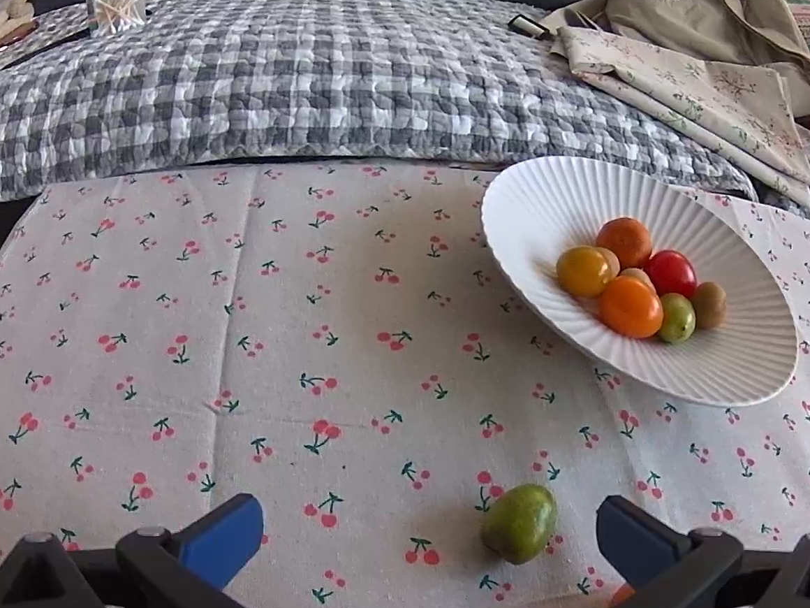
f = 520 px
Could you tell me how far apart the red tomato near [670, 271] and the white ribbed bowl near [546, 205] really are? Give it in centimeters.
9.1 centimeters.
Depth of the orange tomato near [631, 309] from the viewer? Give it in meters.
0.267 meters.
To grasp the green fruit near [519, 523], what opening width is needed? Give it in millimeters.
32 millimeters.
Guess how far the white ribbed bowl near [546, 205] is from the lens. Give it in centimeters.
32.2 centimeters.
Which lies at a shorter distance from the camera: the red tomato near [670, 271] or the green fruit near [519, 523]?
The green fruit.
